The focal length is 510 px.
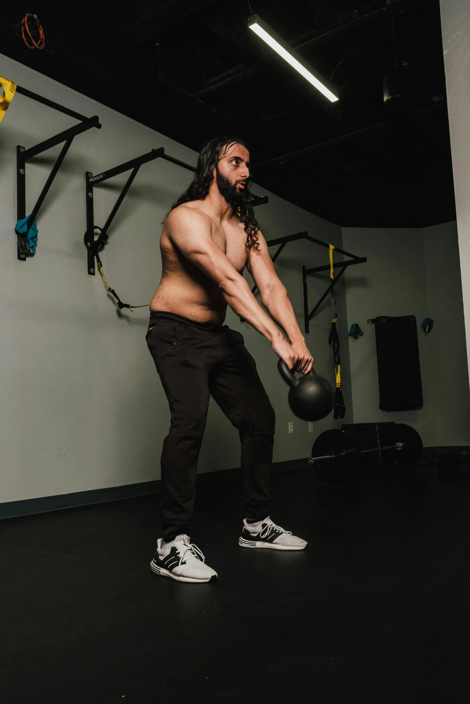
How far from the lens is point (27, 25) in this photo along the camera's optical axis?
2.44 m

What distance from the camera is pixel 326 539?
1827 mm

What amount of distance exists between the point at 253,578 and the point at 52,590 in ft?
1.80

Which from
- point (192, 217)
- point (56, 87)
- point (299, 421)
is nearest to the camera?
point (192, 217)

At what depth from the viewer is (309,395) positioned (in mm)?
1268

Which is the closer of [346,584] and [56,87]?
[346,584]

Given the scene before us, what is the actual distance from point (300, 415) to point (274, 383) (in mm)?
3051

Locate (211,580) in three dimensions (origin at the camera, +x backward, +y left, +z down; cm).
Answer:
(-143, 7, 64)

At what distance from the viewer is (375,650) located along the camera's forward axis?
95 centimetres

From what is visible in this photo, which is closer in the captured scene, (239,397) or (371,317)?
(239,397)

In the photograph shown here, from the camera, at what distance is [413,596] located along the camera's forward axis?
1231 millimetres

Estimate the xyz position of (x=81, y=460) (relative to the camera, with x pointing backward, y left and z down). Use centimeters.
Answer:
(-279, 84, 60)

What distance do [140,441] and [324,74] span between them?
2.72 m

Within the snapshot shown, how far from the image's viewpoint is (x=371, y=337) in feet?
17.6

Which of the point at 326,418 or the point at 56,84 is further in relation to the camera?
the point at 326,418

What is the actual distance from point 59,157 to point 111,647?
2.31m

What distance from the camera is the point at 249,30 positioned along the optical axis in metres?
2.87

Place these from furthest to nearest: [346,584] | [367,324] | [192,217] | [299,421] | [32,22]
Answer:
[367,324]
[299,421]
[32,22]
[192,217]
[346,584]

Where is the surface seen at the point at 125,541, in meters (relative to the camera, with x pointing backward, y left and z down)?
(-1.91, 0.41, 0.71)

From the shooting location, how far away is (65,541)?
194cm

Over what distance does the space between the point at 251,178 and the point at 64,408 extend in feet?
5.33

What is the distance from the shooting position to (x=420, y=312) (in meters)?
5.55

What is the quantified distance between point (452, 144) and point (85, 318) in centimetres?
208
